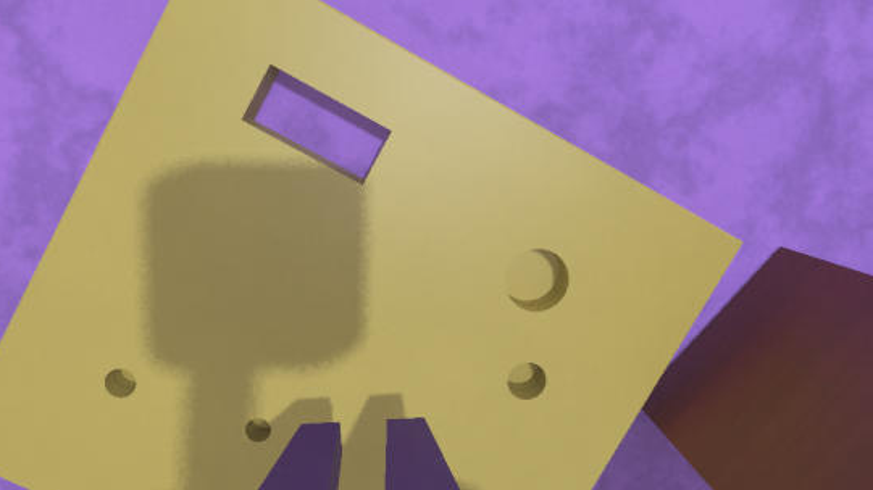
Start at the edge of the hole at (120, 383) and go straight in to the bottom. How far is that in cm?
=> 0.8
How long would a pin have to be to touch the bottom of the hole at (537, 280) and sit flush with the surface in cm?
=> 0.9
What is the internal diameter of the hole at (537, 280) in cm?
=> 1.6
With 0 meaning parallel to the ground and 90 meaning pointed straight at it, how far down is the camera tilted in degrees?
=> 77
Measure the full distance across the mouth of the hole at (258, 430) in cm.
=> 0.6
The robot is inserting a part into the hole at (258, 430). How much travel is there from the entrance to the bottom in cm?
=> 0.7
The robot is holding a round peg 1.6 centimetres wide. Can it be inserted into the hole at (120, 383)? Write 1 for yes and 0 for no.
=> 0
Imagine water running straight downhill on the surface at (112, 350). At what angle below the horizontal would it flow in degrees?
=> 0
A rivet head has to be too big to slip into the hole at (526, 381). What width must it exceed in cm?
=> 1.0
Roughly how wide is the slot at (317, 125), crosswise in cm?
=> 1.5
